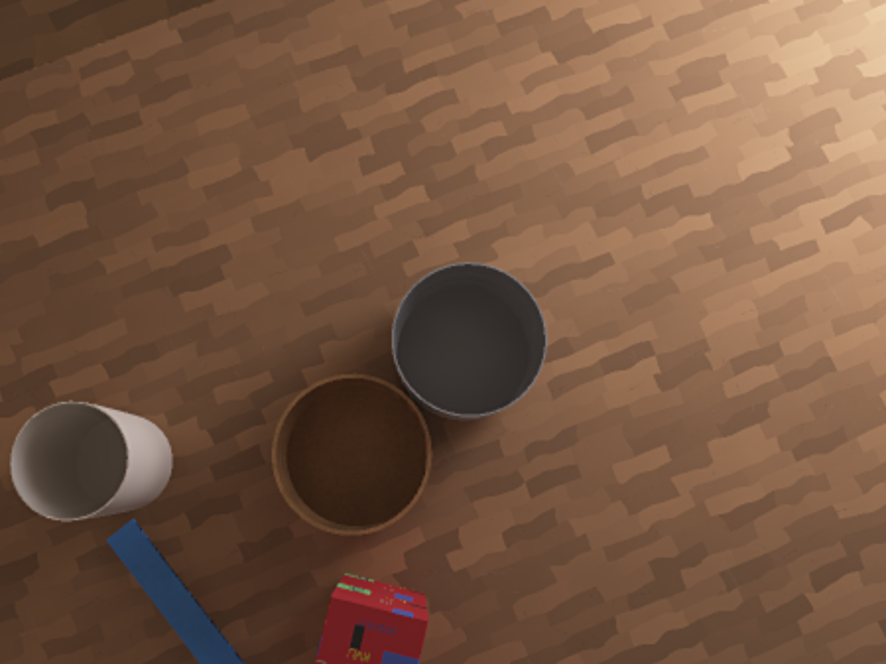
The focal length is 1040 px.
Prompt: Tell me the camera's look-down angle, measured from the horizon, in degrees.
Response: 82

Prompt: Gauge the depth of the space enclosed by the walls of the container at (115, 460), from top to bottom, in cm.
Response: 15.0

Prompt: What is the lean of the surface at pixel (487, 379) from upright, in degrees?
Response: 90

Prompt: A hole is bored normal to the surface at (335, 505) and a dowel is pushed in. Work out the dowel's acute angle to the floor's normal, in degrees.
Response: 0

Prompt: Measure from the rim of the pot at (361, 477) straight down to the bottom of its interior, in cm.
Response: 7.7

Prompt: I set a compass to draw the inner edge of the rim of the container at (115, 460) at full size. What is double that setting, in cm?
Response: 8.7

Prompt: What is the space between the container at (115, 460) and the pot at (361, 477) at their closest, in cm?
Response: 9.9

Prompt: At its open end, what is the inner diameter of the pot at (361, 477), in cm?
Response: 12.6

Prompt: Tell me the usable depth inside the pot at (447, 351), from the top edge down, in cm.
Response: 9.8

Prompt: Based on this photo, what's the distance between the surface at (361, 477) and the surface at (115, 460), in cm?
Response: 22.2

